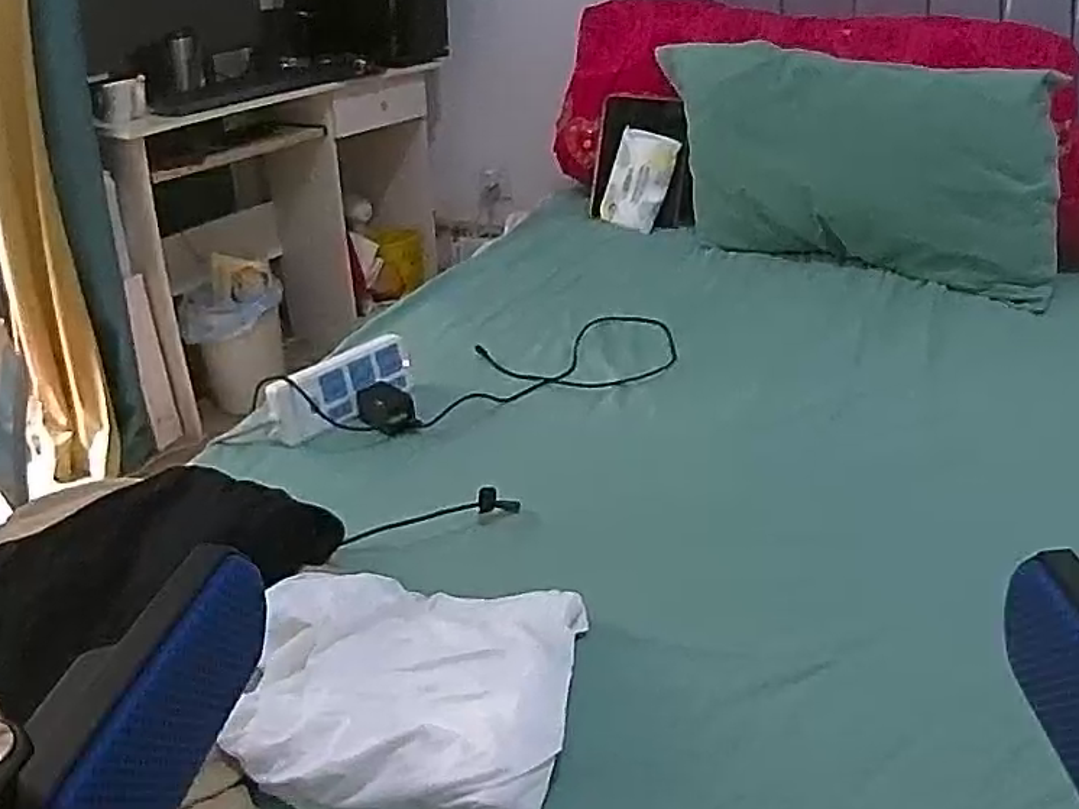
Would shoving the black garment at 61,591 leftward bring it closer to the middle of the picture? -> no
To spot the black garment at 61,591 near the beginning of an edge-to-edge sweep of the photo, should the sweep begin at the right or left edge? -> left
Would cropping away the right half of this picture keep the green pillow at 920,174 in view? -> no
